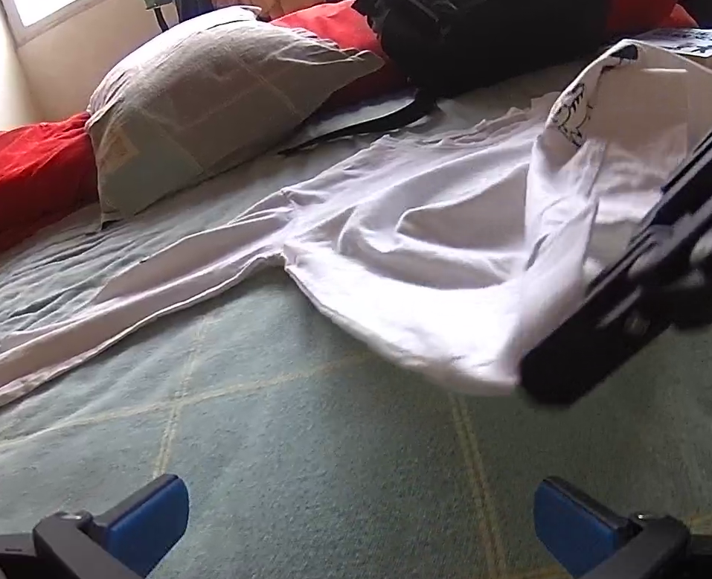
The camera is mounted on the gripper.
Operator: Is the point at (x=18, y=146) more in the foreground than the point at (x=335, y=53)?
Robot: No.
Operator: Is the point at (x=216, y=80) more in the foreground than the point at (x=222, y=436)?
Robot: No.
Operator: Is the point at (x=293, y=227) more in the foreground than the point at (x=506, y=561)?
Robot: No.
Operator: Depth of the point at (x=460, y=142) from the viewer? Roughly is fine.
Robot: About 56 centimeters.
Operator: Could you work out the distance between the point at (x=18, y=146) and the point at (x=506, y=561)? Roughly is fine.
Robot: About 121 centimeters.
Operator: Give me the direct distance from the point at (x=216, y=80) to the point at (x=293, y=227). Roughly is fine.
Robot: About 40 centimeters.
